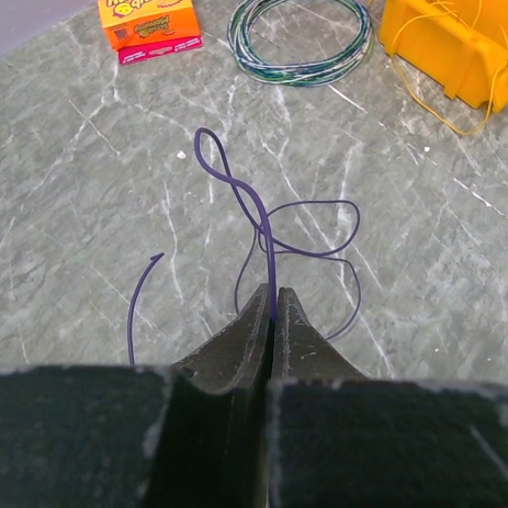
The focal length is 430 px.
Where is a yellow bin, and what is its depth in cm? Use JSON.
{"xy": [456, 44], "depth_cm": 42.5}
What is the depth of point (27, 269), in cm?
40.2
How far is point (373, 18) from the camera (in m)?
0.53
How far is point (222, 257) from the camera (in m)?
0.41
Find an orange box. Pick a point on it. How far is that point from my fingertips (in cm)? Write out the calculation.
Where the fingertips would meet: at (278, 298), depth ≈ 14.9 cm
Orange box: at (149, 13), depth ≈ 48.2 cm
Forward = object depth − fingertip depth = 48.2 − 14.9 = 33.3 cm
Right of the fingertips ≈ -15.9 cm
Down from the fingertips ≈ -28.2 cm
Straight-line distance = √(forward² + right² + down²) = √(33.3² + (-15.9)² + (-28.2)²) = 46.4 cm
